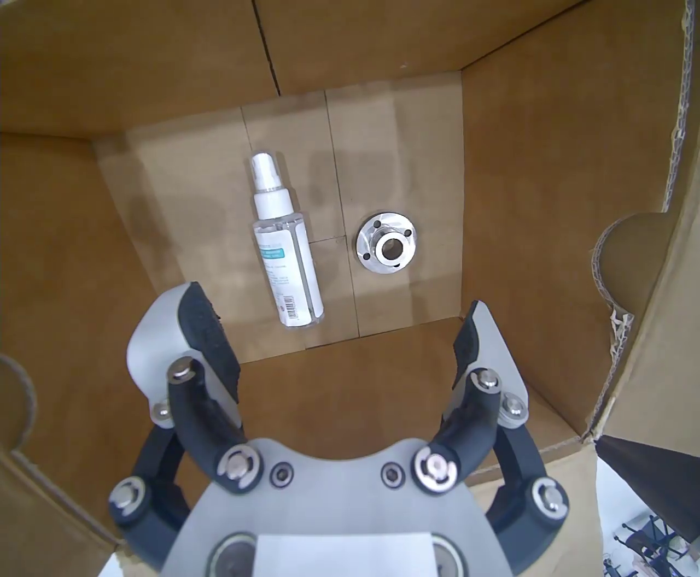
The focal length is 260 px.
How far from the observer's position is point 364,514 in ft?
0.166

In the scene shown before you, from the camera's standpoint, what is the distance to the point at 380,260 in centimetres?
22.7

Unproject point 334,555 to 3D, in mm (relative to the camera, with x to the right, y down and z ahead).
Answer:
(-1, 49, 45)

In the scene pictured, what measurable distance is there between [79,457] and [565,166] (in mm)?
308

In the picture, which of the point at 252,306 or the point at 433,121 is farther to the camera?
the point at 252,306

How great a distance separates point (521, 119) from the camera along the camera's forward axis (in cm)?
15.4

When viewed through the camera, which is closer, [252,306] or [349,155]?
[349,155]

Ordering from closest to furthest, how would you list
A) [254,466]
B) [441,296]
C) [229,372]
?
[254,466] → [229,372] → [441,296]

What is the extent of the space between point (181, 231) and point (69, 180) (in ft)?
0.250

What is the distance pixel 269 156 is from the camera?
18.6cm

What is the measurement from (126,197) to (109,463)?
188 mm

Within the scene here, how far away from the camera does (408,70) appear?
0.574ft

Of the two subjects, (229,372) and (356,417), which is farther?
(356,417)

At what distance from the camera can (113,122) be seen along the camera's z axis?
160 millimetres

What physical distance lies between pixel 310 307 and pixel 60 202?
0.181 m

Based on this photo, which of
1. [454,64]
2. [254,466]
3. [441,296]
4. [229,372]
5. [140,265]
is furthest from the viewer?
[441,296]

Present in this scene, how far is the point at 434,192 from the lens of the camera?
0.226 m

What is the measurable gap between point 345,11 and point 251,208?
0.145 meters

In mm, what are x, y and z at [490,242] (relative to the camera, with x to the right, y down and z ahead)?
(122, -40, 210)

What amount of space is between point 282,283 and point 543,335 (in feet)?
0.640

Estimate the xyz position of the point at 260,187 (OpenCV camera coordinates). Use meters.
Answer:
(-0.058, -0.076, 0.188)

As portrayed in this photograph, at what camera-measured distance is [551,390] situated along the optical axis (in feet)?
0.578

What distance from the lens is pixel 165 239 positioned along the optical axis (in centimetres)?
21.4
